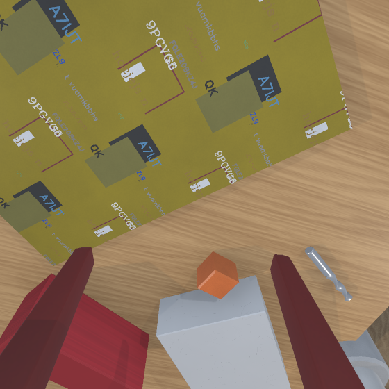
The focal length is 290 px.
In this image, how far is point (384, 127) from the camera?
0.20 m

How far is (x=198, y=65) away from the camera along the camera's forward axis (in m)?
0.17

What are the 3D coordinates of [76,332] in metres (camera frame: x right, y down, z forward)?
(-0.096, 0.113, 0.240)

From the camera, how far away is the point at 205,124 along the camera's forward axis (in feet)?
0.60

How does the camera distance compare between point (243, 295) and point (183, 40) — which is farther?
point (243, 295)

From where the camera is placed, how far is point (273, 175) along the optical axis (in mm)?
212

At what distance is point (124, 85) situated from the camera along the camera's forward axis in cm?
17.0

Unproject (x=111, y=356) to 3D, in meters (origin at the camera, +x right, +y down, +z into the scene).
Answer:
(-0.071, 0.139, 0.251)

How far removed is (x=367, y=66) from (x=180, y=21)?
0.11 m

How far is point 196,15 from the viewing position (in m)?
0.15

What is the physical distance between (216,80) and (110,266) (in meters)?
0.17

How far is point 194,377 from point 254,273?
0.11 meters

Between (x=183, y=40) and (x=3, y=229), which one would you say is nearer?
(x=183, y=40)

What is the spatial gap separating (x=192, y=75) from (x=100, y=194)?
0.10 metres

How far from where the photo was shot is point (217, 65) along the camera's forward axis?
166 millimetres

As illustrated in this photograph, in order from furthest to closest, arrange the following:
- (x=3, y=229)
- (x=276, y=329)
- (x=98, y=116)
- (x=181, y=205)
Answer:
(x=276, y=329)
(x=3, y=229)
(x=181, y=205)
(x=98, y=116)

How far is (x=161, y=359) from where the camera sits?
0.32 metres

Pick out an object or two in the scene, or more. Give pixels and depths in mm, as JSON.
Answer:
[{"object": "box", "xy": [222, 339], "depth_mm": 244}, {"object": "cube", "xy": [216, 276], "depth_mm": 228}, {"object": "block", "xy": [91, 346], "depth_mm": 242}, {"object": "book", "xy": [151, 107], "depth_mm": 177}]
